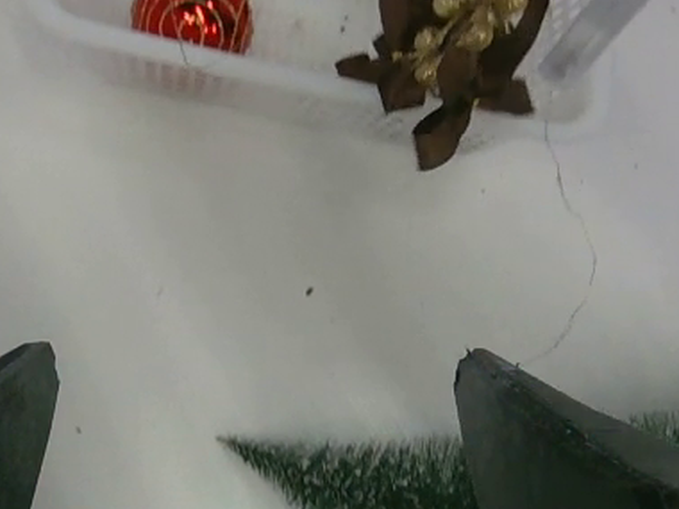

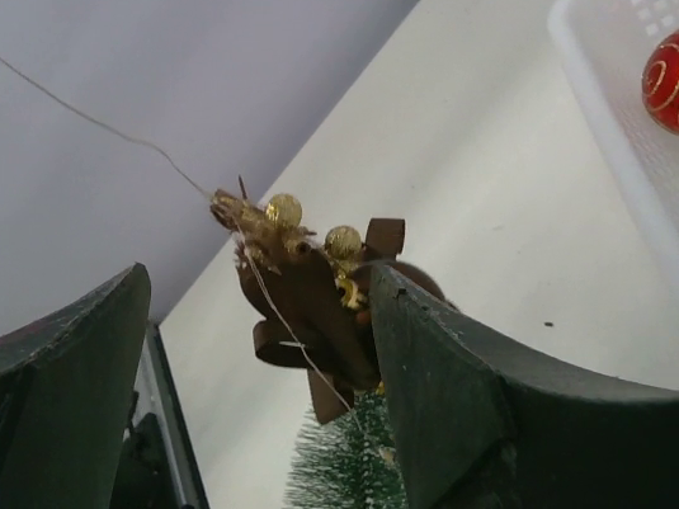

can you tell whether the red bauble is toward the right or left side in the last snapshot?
Right
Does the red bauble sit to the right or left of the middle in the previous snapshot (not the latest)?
Left
